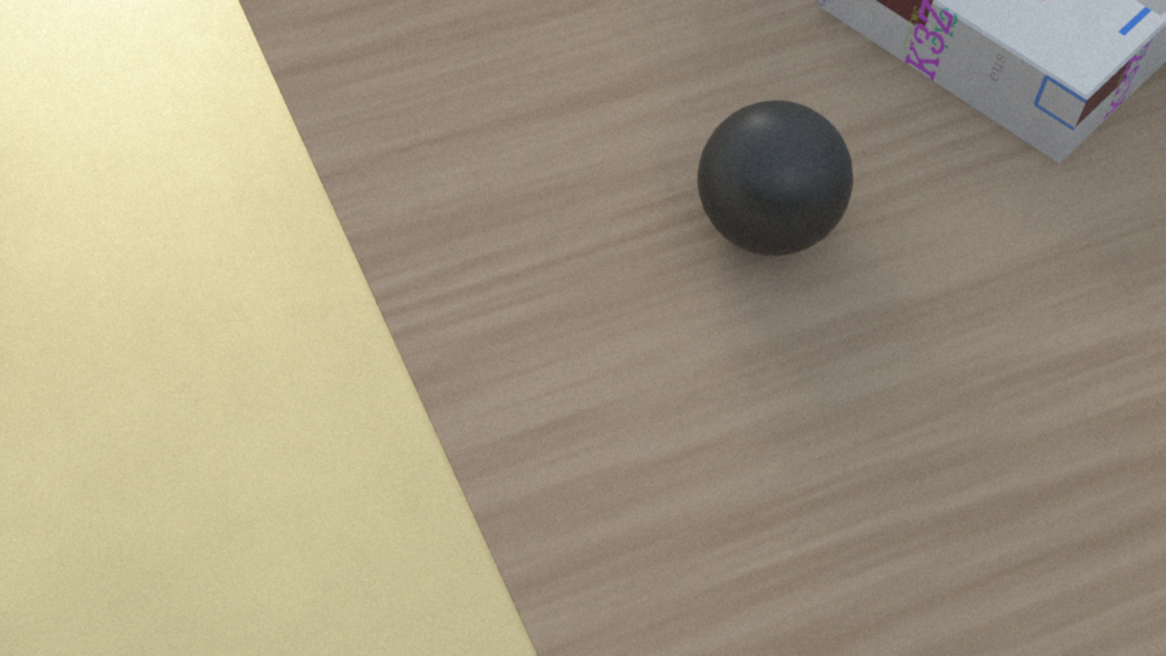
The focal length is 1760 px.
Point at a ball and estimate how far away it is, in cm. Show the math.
Location: (775, 178)
Edges: (698, 178), (853, 178)
Size in pixels = 853 - 698 = 155 px
Physical size ~ 3.9 cm
Distance from the camera = focal length * physical size / size in pixels = 1760 * 3.9 / 155 = 44.3 cm
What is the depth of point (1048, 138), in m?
0.485
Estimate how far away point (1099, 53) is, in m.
0.476
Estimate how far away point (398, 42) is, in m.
0.500
